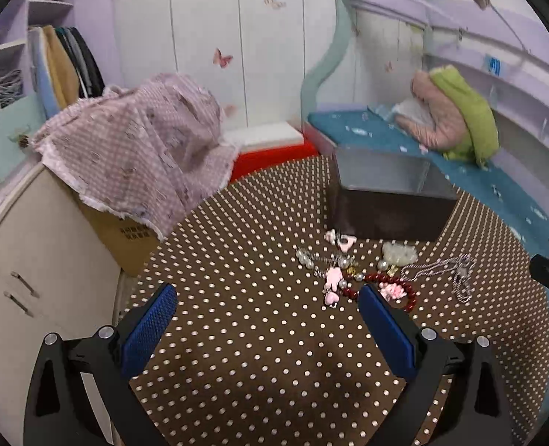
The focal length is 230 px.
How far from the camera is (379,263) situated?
0.686 ft

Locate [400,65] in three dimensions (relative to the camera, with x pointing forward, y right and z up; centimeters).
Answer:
(126.8, 102.0, 124.8)

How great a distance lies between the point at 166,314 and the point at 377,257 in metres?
0.208

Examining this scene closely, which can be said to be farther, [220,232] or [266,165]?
[266,165]

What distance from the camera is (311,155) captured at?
127.3 cm

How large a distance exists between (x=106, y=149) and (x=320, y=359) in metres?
0.783

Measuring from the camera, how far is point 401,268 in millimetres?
209

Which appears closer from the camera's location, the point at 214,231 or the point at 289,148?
the point at 214,231

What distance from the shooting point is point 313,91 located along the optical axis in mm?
1317

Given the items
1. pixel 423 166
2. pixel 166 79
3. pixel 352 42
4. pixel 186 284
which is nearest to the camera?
pixel 186 284

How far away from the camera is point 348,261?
0.217 metres

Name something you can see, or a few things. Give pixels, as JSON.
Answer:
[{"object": "red bead bracelet", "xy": [397, 285]}]

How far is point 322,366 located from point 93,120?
826mm

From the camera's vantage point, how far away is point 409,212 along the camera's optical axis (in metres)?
0.208

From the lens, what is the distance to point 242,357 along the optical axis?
0.513 feet

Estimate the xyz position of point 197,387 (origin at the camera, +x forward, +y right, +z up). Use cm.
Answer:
(13.5, -5.9, -12.9)

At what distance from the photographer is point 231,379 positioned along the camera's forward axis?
0.466 ft

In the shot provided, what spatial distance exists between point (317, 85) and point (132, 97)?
118.5 centimetres
